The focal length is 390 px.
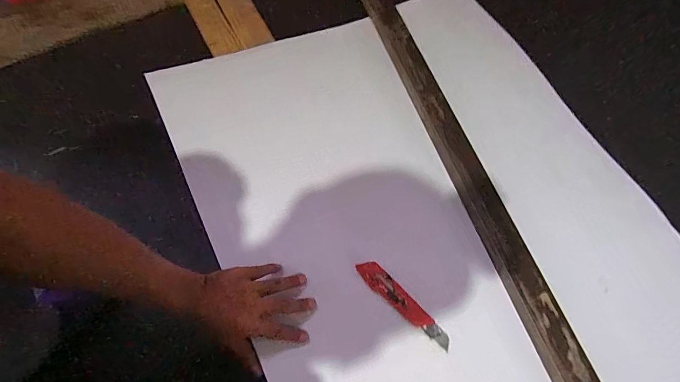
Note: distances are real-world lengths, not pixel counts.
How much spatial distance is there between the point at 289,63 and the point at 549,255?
2.401ft

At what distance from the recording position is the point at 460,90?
0.98 meters

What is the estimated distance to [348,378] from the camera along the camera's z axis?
1.758 feet

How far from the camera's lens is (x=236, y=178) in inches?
26.16

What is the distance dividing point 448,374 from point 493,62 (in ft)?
2.40

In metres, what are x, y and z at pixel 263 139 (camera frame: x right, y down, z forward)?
(-0.132, -0.090, 0.682)

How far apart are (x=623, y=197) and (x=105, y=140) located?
1.03 meters

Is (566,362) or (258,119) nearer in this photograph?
(566,362)

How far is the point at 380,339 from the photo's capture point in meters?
0.56

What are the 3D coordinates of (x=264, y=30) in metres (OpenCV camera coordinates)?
(-0.168, -0.357, 0.871)

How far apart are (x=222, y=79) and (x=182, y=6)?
11.84 inches

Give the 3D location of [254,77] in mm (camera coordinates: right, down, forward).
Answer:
(-153, -204, 706)

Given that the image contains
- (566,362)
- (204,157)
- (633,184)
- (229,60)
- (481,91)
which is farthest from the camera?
(481,91)

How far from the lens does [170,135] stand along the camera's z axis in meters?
0.66

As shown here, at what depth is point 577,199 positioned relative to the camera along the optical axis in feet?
2.90

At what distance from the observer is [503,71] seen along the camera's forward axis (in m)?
0.95

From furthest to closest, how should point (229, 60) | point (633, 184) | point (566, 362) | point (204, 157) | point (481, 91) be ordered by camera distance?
point (481, 91)
point (633, 184)
point (229, 60)
point (204, 157)
point (566, 362)

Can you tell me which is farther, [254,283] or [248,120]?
[248,120]

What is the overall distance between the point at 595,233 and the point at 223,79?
0.85 metres

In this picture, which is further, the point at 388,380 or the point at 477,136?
the point at 477,136

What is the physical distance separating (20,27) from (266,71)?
61.1 centimetres

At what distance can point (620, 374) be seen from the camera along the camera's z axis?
779 mm

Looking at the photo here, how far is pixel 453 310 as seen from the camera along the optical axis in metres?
0.59
